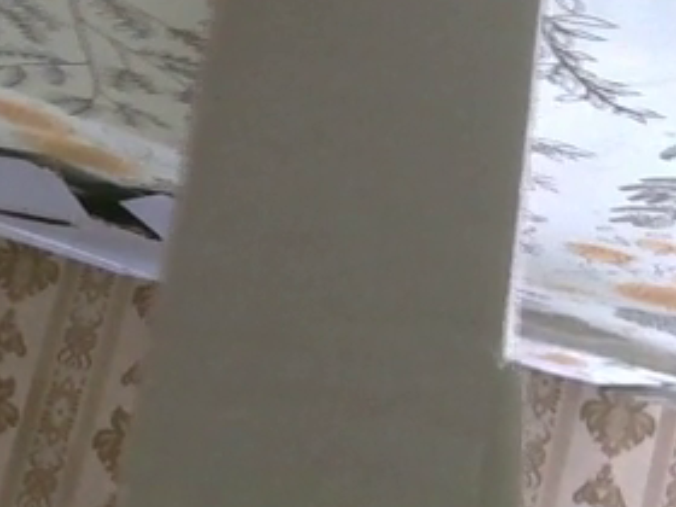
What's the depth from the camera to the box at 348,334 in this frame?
7.7cm
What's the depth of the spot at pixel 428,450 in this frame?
7.5cm
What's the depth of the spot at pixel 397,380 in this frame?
7.6cm
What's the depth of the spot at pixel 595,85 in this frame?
13.5cm
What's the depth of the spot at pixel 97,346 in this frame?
87.1cm
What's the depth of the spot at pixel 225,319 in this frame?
7.8cm
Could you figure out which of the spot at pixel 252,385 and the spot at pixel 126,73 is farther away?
the spot at pixel 126,73
